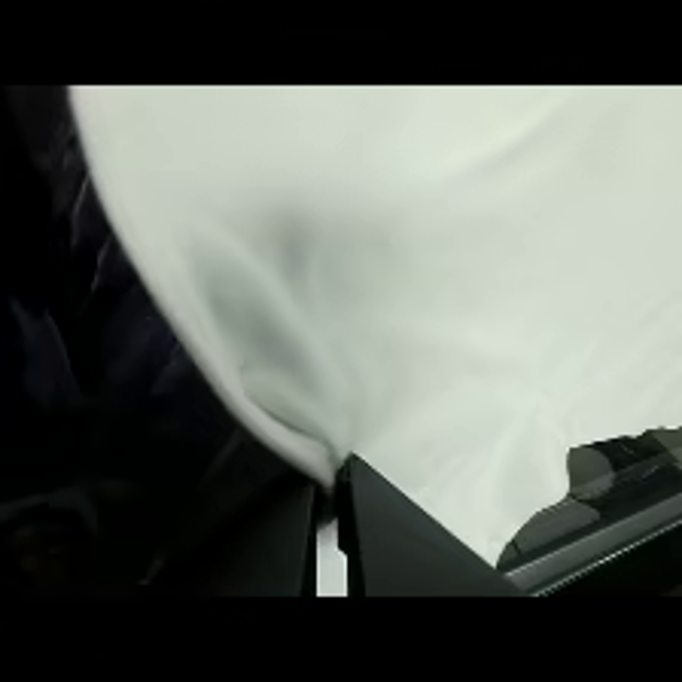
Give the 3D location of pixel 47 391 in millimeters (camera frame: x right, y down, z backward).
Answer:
(-71, 10, -191)

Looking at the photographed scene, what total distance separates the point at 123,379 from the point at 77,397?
0.01 metres

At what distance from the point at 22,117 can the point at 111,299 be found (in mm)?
51

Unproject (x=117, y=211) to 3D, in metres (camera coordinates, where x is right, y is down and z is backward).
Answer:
(-0.048, -0.034, -0.172)

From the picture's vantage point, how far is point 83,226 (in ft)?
0.56

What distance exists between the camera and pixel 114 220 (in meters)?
0.17

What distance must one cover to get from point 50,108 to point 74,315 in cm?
5.2

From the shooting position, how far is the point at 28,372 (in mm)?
185

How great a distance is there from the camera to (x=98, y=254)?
177mm

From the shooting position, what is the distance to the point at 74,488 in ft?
0.69

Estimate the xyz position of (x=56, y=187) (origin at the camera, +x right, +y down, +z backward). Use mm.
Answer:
(-59, -37, -163)

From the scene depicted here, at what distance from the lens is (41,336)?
18.1 centimetres

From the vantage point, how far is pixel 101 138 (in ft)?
0.53

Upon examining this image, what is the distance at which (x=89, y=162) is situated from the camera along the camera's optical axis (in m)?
0.16

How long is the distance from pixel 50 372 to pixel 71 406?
13 mm

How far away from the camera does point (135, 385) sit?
20.3 cm
